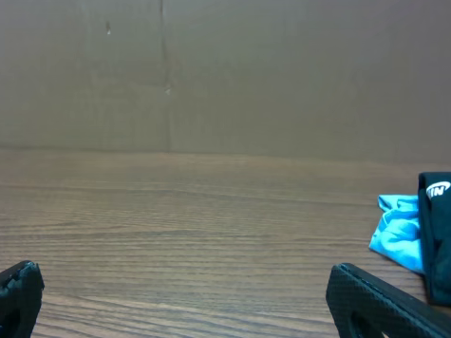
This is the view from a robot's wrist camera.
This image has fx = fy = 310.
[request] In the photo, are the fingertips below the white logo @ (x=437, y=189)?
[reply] yes
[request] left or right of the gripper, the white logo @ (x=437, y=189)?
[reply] right
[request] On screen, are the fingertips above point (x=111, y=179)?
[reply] no
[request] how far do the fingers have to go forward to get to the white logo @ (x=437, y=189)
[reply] approximately 9.4 in
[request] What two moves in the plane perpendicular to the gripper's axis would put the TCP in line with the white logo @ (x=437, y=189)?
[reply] right 11.4 in; down 3.9 in
